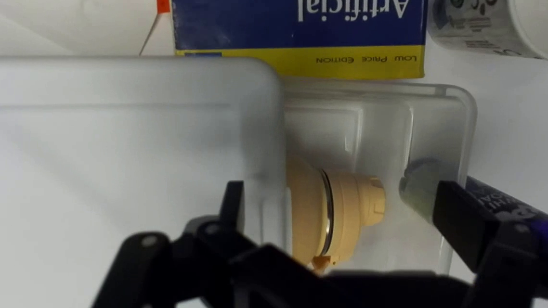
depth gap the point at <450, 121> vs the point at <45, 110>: 51 millimeters.
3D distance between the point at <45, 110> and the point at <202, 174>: 79 millimeters.
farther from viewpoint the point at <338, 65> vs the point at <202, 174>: The point at <338, 65>.
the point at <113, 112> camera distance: 171 millimeters.
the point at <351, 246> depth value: 257 millimeters.
